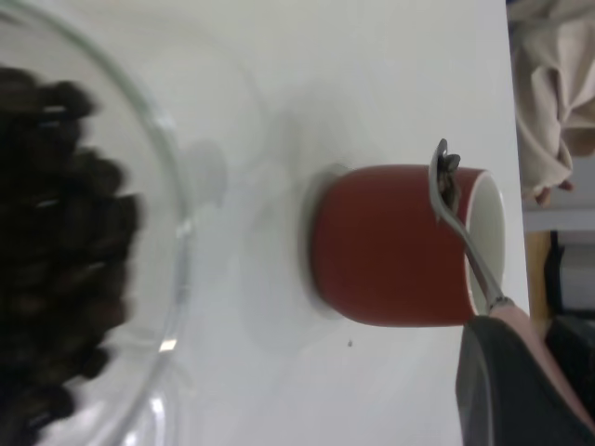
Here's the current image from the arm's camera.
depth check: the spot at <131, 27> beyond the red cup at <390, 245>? nope
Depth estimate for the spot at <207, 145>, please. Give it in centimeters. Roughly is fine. 25 cm
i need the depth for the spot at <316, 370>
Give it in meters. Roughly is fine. 0.32 m
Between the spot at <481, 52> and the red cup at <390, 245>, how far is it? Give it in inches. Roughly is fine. 17 in
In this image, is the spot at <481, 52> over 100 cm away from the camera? nope
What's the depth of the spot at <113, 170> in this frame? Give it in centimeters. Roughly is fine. 12 cm
